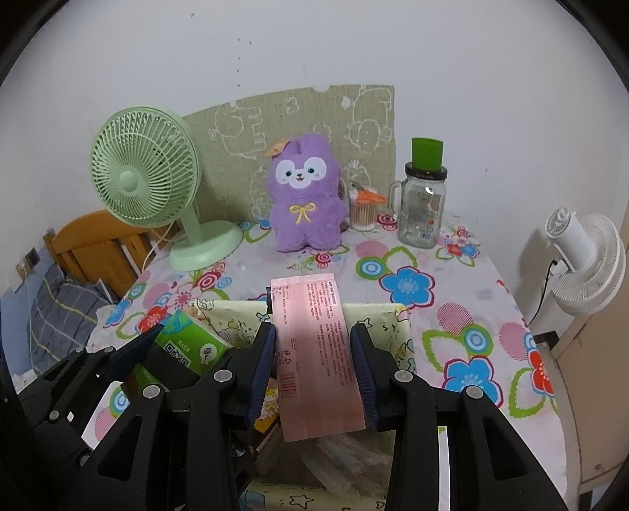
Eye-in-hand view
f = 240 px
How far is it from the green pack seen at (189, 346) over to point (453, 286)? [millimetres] Just about 343 millimetres.
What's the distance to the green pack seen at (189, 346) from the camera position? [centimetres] Roughly 11.9 centimetres from the viewpoint.
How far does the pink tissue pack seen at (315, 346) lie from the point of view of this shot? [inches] Around 4.6 inches.
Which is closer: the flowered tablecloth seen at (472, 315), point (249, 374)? Point (249, 374).
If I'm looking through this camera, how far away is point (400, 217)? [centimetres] That's 39.4 centimetres.
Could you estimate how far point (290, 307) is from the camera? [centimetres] Looks like 13.2 centimetres.
